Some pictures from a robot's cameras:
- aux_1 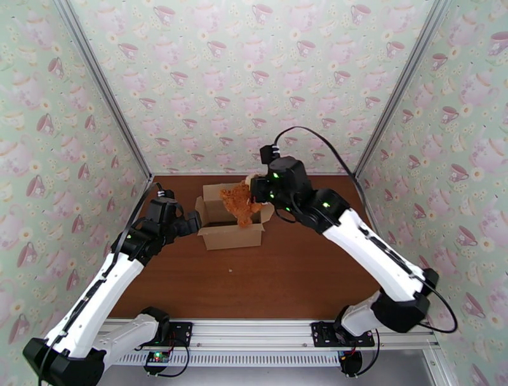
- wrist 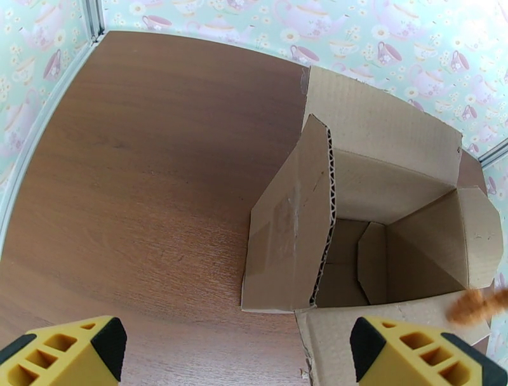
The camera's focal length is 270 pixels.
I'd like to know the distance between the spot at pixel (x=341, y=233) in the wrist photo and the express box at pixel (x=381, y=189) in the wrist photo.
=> 4.4 inches
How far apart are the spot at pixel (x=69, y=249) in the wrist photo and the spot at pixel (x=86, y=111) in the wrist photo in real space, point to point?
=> 8.4 inches
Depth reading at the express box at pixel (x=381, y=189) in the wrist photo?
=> 10.8 inches
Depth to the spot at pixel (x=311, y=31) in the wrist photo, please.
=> 17.0 inches
